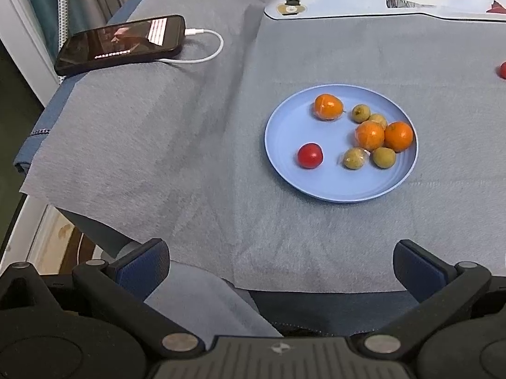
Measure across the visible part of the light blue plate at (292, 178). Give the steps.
Physical size ~ 19.2 cm
Opposite edges: (264, 143), (416, 143)
Size in the image = 416 - 264 = 152 px
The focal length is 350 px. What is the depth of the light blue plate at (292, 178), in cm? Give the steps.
Distance from the camera = focal length * physical size / size in the image = 350 * 19.2 / 152 = 44.2 cm
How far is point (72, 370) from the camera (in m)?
0.044
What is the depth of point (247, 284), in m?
0.345
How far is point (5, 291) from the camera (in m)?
0.066
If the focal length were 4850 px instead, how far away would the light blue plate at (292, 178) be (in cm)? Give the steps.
Distance from the camera = focal length * physical size / size in the image = 4850 * 19.2 / 152 = 612.6 cm
